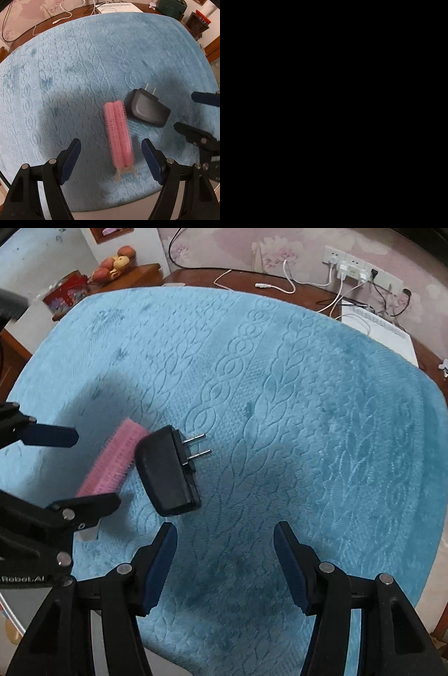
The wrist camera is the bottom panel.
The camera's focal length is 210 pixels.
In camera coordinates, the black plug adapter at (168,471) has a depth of 13.0 cm.
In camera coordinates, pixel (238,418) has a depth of 16.1 cm.
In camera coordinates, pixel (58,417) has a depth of 18.7 cm.
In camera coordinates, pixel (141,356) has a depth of 19.4 cm.
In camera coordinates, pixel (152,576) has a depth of 7.3 cm.
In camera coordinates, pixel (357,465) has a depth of 14.1 cm.
